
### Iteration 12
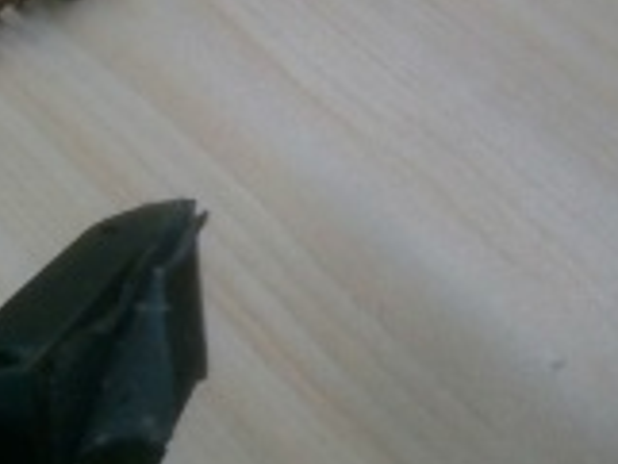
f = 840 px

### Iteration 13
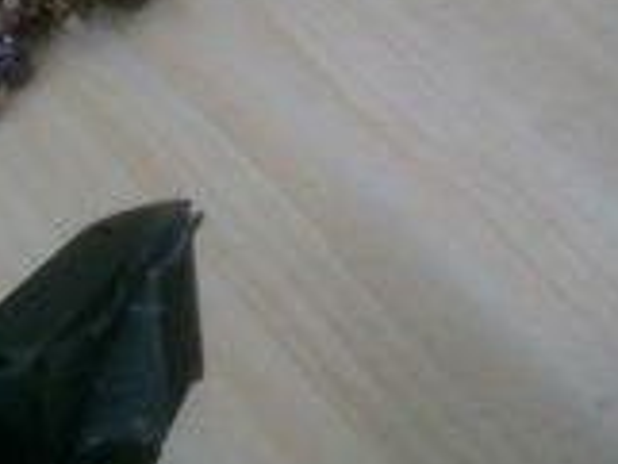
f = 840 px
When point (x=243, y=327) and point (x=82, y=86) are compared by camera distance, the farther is point (x=82, y=86).
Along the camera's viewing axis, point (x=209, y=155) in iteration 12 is 14.7 centimetres out.
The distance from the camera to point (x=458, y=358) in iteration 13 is 13.0 centimetres.
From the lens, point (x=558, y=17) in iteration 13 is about 14.6 centimetres away.
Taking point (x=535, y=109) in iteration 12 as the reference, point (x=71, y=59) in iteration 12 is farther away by 2.2 centimetres.
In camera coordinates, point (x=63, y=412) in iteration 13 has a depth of 6.9 centimetres.
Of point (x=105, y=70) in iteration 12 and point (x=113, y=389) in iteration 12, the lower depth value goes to point (x=113, y=389) in iteration 12.
